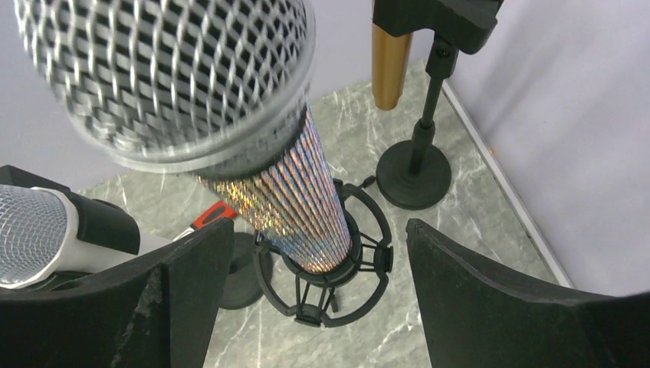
(1) Please report the left/right offset of the glitter-covered microphone at 177,76 from the gripper. A rough figure will do.
Solution: left by 2 centimetres
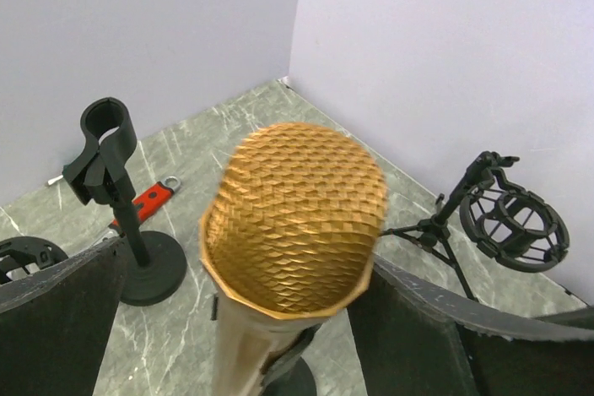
(2) Please report the left/right offset of the gold microphone at 292,221 from the gripper. A rough figure will do.
Solution: right by 2 centimetres
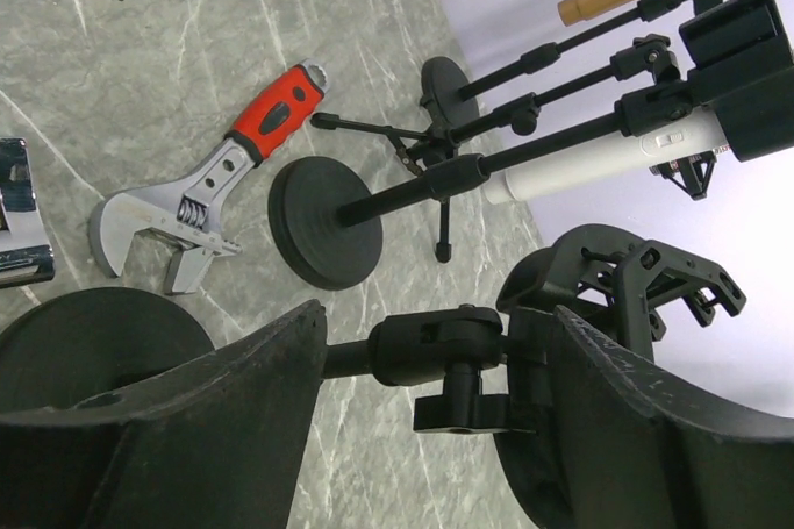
(3) Please report the left/right offset of the wrench at 171,209 from the gripper. A rough figure will do.
Solution: left by 16 centimetres
